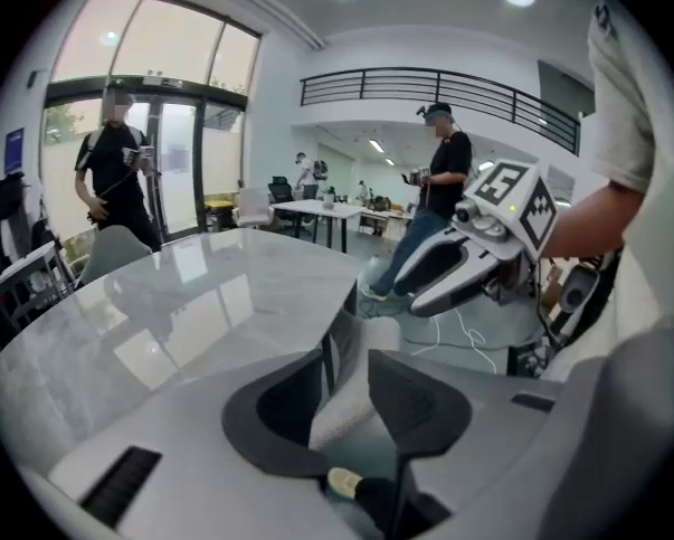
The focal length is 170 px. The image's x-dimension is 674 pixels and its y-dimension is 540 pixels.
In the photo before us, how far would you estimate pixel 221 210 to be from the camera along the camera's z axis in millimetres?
2795

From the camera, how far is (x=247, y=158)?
2931mm

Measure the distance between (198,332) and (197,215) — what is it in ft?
11.85

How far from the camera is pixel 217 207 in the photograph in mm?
2702

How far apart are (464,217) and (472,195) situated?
32 mm

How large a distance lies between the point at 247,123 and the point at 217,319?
4245 mm

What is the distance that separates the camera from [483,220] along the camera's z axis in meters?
0.14

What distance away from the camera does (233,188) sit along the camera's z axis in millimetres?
3148

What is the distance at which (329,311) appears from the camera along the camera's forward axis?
13.22 inches

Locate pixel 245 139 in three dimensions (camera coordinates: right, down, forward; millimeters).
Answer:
(-1955, -2746, 2780)

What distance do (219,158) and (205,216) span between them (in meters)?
1.20

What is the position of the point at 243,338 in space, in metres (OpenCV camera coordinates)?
(-0.158, 0.114, 0.253)

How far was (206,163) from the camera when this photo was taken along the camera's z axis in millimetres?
2427

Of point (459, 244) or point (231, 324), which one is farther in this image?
point (231, 324)

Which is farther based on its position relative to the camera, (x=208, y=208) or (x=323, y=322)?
(x=208, y=208)

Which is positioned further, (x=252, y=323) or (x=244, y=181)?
(x=244, y=181)

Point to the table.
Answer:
(189, 308)

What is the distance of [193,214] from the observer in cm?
259.5
